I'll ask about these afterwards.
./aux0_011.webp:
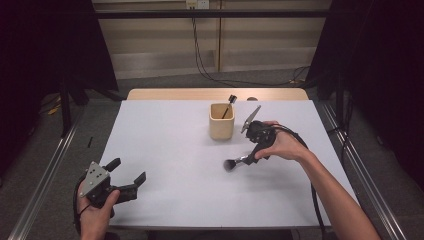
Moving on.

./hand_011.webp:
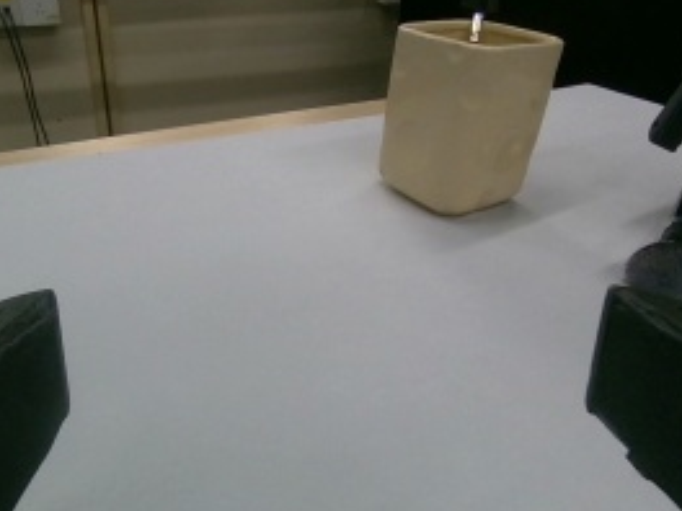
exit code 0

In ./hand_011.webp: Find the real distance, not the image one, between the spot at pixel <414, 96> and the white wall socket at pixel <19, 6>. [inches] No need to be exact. 48 inches.
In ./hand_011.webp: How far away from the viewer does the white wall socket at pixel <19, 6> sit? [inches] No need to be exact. 47 inches.
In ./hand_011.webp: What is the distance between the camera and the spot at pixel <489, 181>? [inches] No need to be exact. 15 inches.
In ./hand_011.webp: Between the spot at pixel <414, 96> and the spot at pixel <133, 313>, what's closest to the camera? The spot at pixel <133, 313>.
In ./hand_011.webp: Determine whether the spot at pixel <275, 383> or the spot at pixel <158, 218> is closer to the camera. The spot at pixel <275, 383>.
